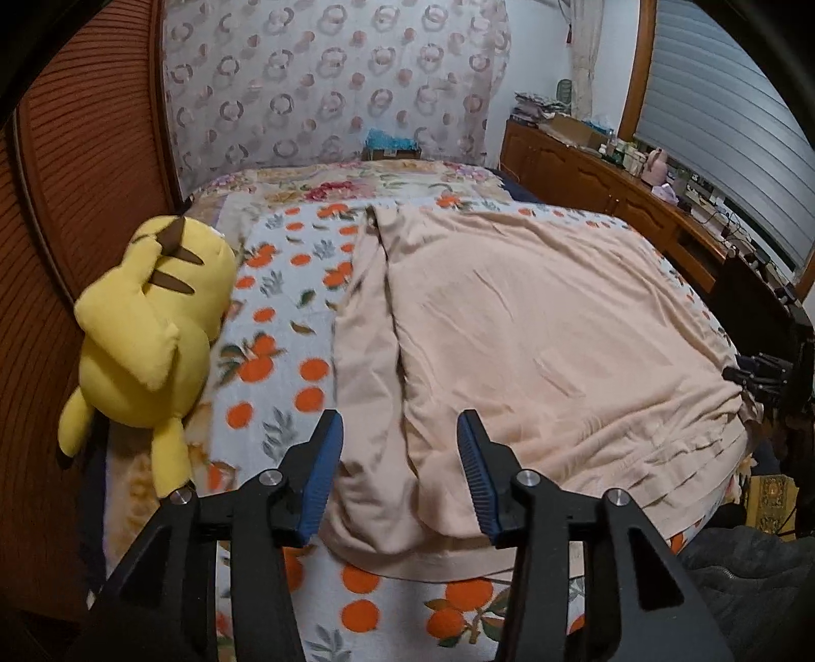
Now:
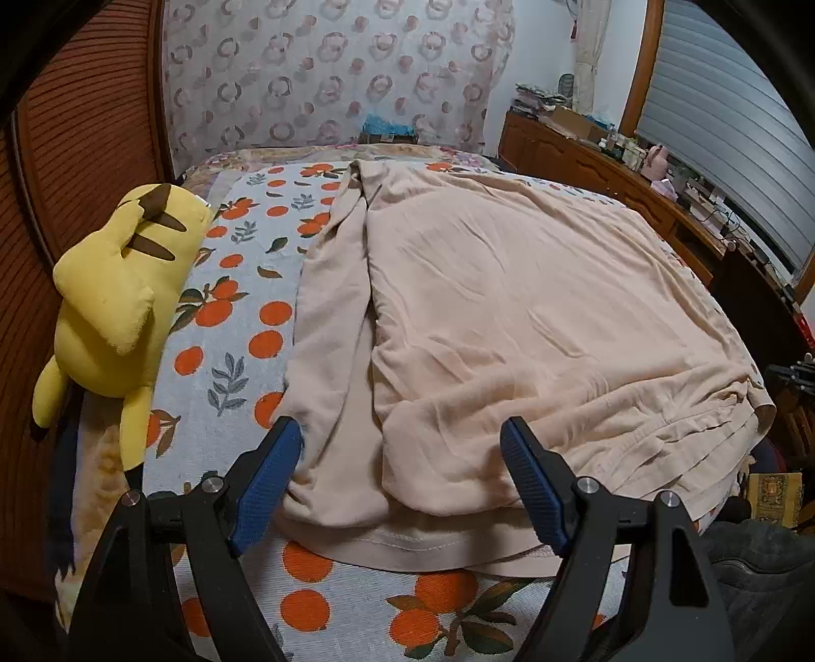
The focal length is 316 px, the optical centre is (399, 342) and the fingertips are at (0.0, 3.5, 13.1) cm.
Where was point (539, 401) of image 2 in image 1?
[541, 442]
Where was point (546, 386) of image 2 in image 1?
[547, 427]
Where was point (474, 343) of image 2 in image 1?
[488, 396]
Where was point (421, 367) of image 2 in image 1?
[446, 420]
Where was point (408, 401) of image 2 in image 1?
[437, 451]
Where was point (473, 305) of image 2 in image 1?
[486, 358]
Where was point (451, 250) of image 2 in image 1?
[465, 302]
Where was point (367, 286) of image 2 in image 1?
[394, 343]
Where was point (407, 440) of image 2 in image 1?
[437, 484]
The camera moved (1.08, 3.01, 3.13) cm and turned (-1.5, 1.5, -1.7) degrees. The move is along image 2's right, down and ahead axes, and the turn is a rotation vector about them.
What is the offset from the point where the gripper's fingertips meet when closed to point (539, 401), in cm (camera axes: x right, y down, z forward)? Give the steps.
Same point in image 1: (541, 442)
Lens distortion: too large to triangulate
Depth ≈ 14.9 cm
Right of the camera ≈ 7.2 cm
Down from the camera ≈ 3.0 cm
From the fingertips = (right, down, depth) − fingertips = (7.2, 3.0, 14.9) − (0.0, 3.5, 13.1) = (7.2, -0.5, 1.8) cm
Would the fingertips close on that exact spot? no
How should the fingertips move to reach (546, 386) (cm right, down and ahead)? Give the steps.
Same point in image 1: (547, 427)
Lens distortion: too large to triangulate
Depth ≈ 15.9 cm
Right of the camera ≈ 8.0 cm
Down from the camera ≈ 2.4 cm
From the fingertips = (right, down, depth) − fingertips = (8.0, 2.4, 15.9) − (0.0, 3.5, 13.1) = (8.0, -1.1, 2.8) cm
Would the fingertips close on that exact spot? no
